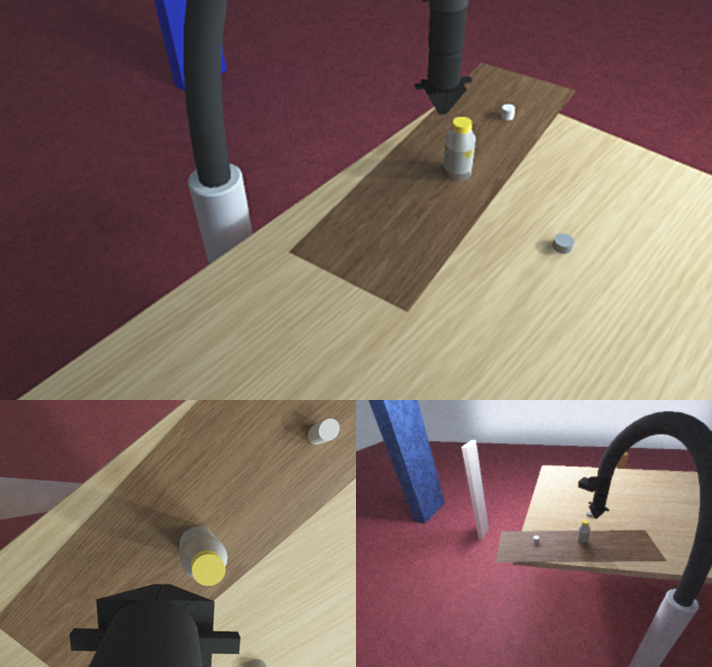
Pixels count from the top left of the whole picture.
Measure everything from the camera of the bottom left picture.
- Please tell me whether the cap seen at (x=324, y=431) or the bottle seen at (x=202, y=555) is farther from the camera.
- the cap
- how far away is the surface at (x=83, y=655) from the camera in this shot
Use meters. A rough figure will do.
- approximately 0.33 m
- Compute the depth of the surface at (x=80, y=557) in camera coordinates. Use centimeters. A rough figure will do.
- approximately 30 cm
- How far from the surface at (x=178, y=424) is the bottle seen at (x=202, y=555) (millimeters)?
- approximately 173 mm
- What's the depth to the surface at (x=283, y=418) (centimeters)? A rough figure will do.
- approximately 26 cm
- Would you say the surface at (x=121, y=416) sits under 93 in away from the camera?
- yes
